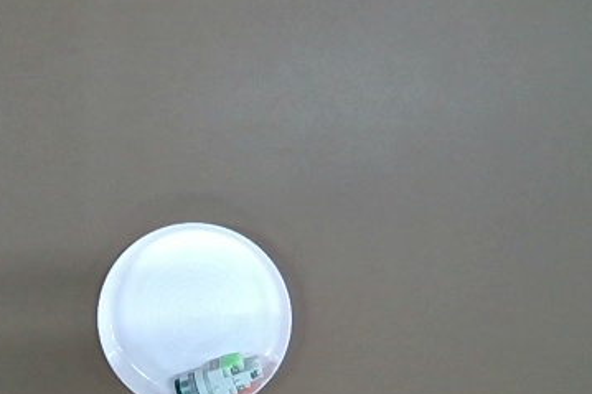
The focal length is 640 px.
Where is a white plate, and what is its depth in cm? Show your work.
Pixel: (195, 295)
Endpoints: (98, 318), (291, 318)
Size in pixels = 291 - 98 = 193 px
Actual size ≈ 18.5 cm
Distance from the camera = focal length × actual size / size in pixels = 640 × 18.5 / 193 = 61.3 cm
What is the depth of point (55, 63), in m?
0.607
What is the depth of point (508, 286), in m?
0.618
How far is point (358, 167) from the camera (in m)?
0.611
